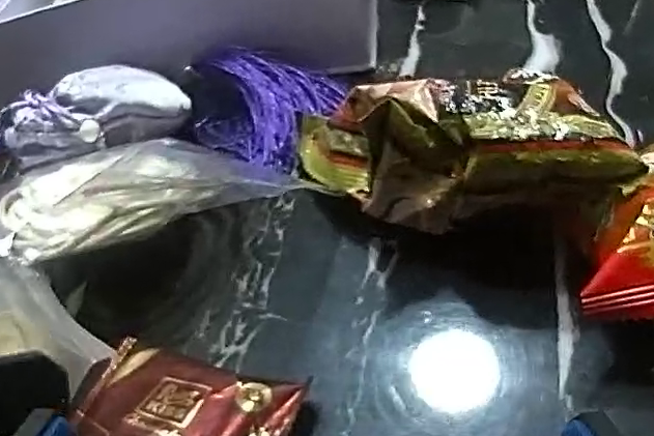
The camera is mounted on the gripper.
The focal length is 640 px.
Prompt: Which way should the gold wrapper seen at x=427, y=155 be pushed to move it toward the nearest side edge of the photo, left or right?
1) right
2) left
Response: 1

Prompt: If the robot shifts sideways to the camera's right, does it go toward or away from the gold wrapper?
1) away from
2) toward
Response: 2

